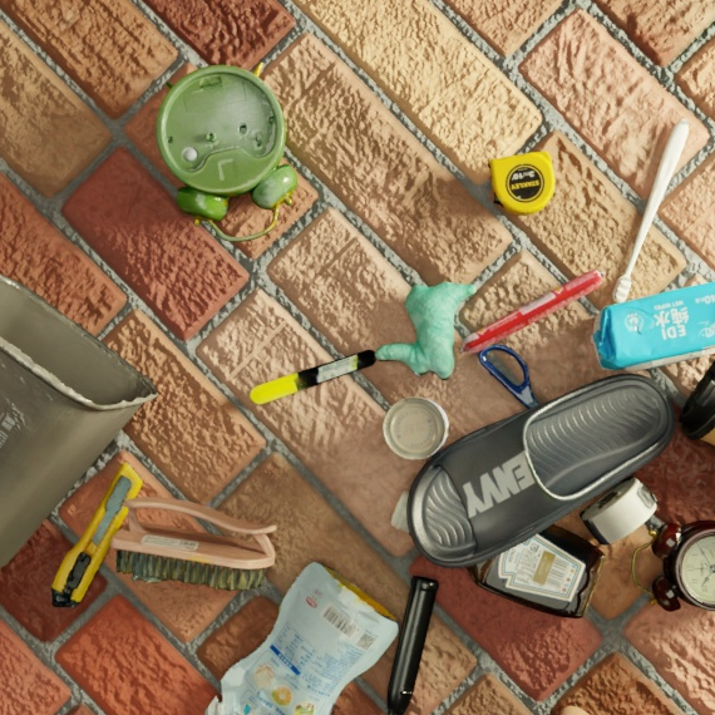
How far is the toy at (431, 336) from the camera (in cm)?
106.6
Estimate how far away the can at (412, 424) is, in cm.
101.4
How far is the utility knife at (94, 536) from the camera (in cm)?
108.3
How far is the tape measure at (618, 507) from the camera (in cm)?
104.2
